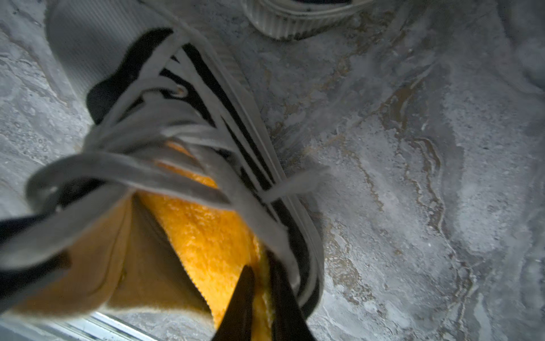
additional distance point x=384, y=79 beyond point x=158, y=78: 4.0 cm
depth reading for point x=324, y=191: 16.4 cm
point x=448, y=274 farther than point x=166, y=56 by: 7.7 cm
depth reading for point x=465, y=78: 13.7 cm
